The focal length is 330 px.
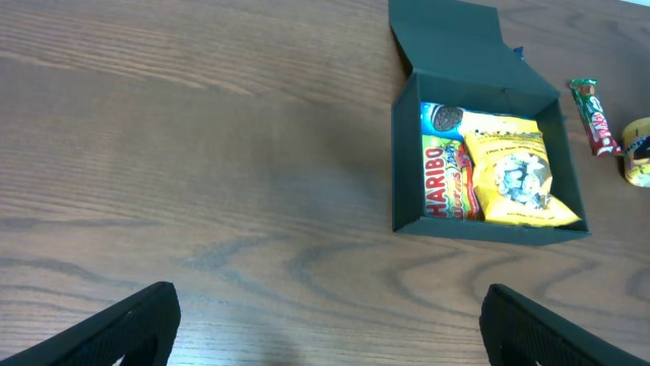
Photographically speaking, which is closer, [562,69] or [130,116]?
[130,116]

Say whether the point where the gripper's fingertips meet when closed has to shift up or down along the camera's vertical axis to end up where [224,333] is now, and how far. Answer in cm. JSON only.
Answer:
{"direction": "down", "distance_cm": 12.1}

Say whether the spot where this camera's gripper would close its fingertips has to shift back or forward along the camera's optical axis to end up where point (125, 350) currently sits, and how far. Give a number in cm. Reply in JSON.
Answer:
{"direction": "back", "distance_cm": 2.2}

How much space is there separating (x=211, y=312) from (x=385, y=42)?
0.442m

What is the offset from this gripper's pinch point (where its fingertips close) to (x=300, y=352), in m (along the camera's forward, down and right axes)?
(0.247, 0.142, -0.027)

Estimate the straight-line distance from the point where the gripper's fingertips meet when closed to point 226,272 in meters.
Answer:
0.290

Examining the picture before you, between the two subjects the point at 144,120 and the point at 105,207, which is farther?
the point at 144,120

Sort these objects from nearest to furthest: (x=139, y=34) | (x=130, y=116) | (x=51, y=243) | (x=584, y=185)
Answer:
(x=51, y=243) < (x=130, y=116) < (x=139, y=34) < (x=584, y=185)

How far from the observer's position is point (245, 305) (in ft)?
1.145

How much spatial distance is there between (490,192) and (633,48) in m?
0.500

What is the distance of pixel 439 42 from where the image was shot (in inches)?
19.56

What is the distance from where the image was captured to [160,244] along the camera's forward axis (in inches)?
14.01

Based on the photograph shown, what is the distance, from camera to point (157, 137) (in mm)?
396

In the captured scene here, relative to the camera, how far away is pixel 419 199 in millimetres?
352

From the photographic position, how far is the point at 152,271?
345mm

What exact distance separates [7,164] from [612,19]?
38.25 inches

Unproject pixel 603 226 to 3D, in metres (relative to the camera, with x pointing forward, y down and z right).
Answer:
(0.456, 0.060, 0.387)

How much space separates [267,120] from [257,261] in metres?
0.180

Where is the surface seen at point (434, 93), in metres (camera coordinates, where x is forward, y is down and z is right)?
(0.428, -0.117, 0.139)

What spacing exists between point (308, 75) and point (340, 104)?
0.204 feet

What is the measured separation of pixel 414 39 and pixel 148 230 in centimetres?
44.1

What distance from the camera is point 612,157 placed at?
0.503m

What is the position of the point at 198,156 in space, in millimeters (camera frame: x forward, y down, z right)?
(397, -33, -155)

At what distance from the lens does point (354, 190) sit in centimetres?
41.4

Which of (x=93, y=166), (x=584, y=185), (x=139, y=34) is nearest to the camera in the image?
(x=93, y=166)

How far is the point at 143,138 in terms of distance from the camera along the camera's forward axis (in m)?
0.393

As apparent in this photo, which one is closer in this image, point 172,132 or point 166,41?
point 172,132
